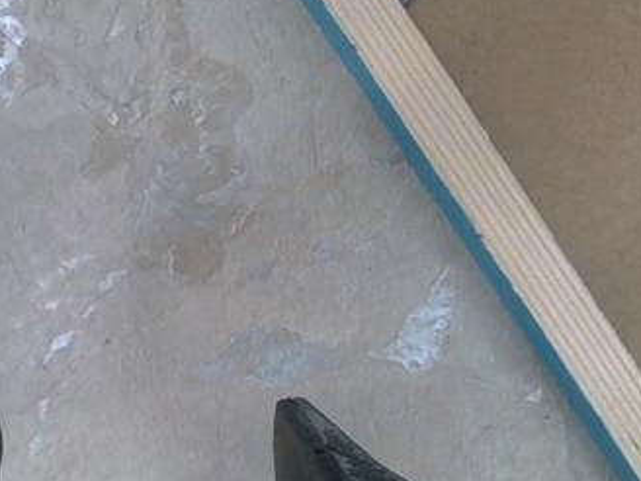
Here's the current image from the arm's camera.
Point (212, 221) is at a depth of 219 millimeters.
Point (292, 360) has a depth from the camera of 225 millimeters.
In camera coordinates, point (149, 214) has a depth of 217 millimeters.
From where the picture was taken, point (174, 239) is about 219 millimeters away.
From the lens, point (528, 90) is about 223 millimeters away.
